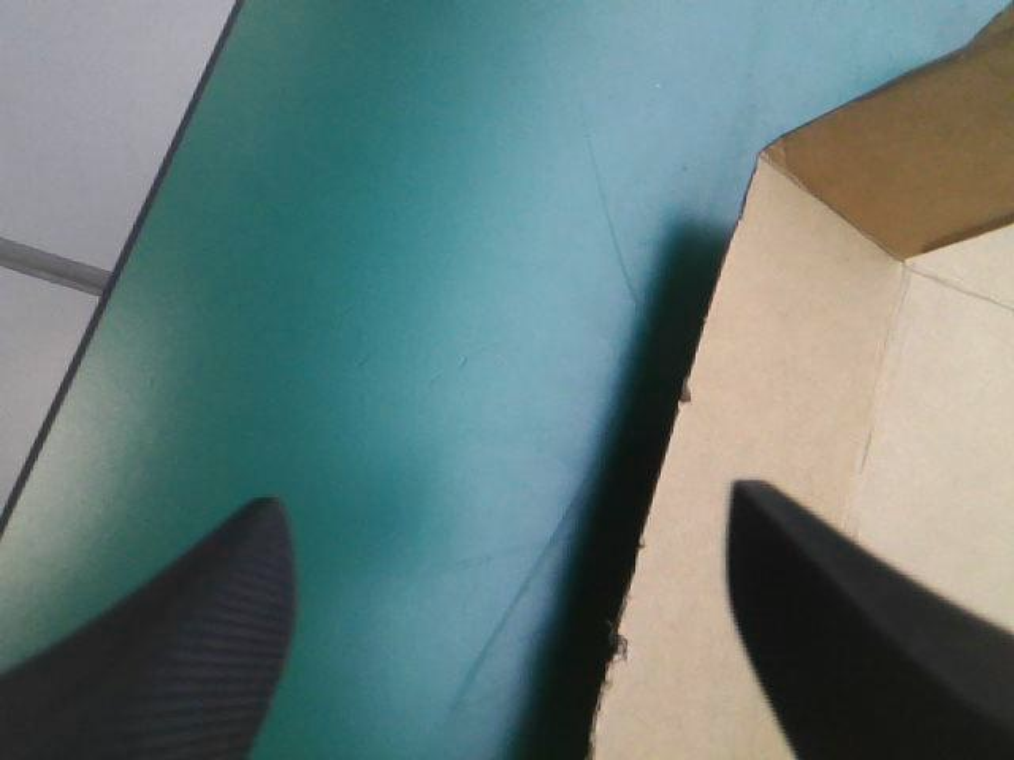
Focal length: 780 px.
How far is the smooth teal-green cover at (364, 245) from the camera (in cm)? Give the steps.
Physical span ≈ 18.3 cm
Edge pixels: (187, 131), (624, 413)
Span in pixels = sqrt((624 - 187)^2 + (413 - 131)^2) = 520 px
Distance = focal length * physical span / span in pixels = 780 * 18.3 / 520 = 27.4 cm
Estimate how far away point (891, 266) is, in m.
0.326
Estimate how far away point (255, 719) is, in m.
0.105
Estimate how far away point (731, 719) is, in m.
0.270
